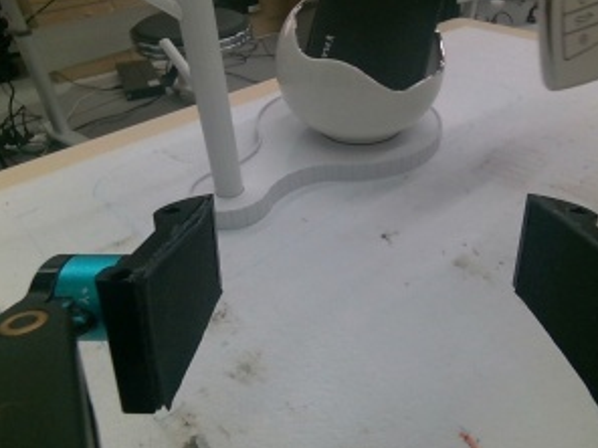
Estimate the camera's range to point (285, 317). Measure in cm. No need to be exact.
It's 24 cm away.

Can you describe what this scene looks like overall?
A white, somewhat stained work surface is seen from between two dark gripper fingers. Toward the back, a white rounded bowl with a wavy rim stands on a curvy base beside an upright post, with a flat black item resting in it. Beyond the table edge, there is a cluttered floor with cables and a round stool-like object.

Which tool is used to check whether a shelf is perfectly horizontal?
A spirit level

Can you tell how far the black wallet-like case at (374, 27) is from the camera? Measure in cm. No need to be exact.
Maybe 32 cm.

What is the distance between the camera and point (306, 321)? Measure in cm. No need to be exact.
The depth is 24 cm.

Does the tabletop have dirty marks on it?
Yes, there are several dark smudges and specks on it.

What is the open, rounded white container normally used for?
Holding small items

